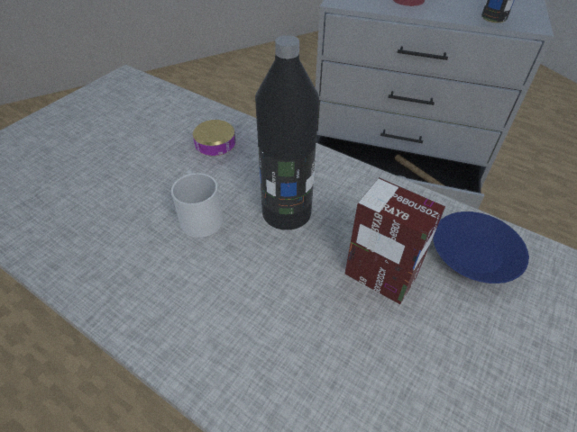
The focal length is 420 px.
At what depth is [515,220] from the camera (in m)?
1.798

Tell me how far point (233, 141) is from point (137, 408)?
2.983 feet

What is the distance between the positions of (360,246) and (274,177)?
0.164 meters

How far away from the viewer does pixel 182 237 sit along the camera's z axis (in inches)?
28.01

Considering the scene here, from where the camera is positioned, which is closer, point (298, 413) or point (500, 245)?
point (298, 413)

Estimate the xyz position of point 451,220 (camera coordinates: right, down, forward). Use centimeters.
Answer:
(27.6, 0.8, 71.4)

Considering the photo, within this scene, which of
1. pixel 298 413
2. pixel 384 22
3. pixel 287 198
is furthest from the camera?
pixel 384 22

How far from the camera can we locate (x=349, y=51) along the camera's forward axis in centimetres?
138.3

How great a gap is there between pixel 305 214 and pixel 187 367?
0.993 ft

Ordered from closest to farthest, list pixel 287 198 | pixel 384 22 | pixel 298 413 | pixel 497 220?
pixel 298 413, pixel 287 198, pixel 497 220, pixel 384 22

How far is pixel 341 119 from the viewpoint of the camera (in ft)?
5.174

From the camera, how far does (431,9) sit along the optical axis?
1.307 m

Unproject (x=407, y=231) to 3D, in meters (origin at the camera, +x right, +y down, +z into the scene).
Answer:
(0.147, 0.020, 0.522)

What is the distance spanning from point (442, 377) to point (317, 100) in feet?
1.325

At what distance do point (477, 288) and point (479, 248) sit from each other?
3.05 inches

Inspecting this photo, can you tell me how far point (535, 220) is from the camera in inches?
70.79

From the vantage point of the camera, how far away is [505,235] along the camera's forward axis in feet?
2.288

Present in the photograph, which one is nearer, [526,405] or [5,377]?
[526,405]

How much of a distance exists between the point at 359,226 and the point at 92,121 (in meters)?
0.682

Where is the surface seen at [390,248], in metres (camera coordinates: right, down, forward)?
(0.136, 0.044, 0.560)

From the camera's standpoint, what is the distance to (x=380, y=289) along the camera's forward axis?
0.630 m

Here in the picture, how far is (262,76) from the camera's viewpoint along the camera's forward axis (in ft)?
8.479

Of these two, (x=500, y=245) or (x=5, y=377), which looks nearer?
(x=500, y=245)
